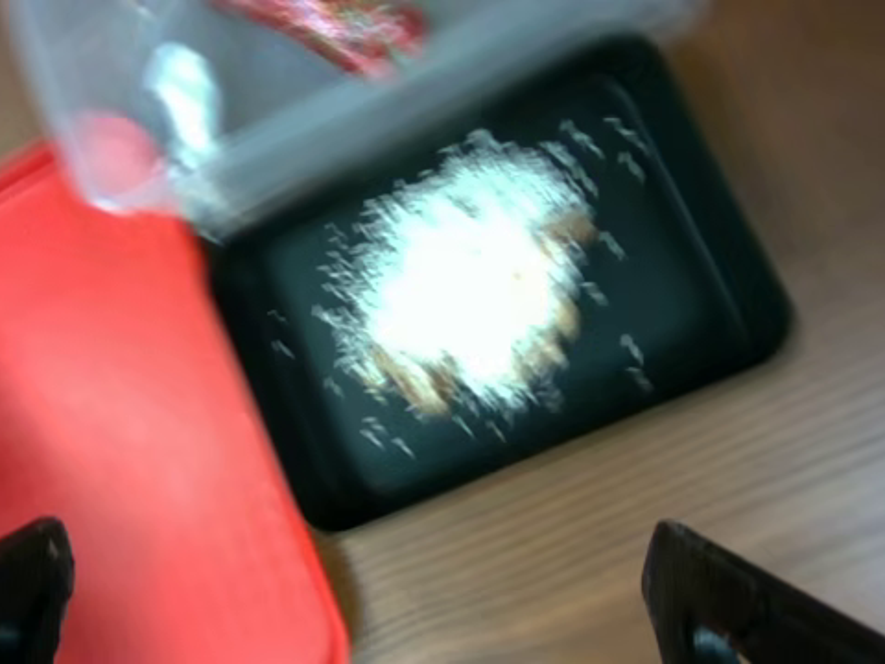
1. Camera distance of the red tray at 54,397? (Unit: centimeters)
Its depth is about 42.1 centimeters.
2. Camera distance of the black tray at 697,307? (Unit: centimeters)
Its depth is about 32.0 centimeters.
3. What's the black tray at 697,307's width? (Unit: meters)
I'd estimate 0.186 meters.
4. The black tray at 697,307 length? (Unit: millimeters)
Estimated 273 millimeters.
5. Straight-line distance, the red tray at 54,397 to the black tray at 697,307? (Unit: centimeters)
approx 41.4 centimeters
